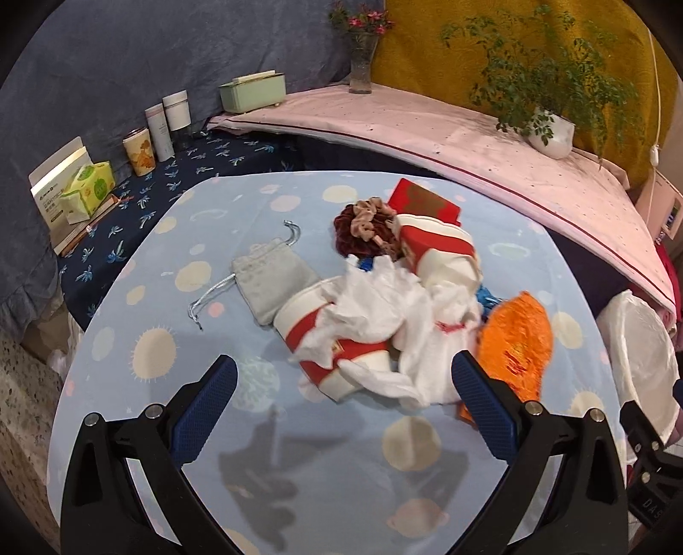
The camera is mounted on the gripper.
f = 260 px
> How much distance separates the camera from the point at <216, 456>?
Around 15.2 centimeters.
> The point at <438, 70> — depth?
Around 76.1 centimeters.
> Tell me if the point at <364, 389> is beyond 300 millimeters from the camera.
No.
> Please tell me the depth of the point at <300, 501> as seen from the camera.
Around 13.5 centimeters.
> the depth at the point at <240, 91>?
Around 58.3 centimeters.
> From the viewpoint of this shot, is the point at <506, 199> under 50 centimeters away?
Yes.
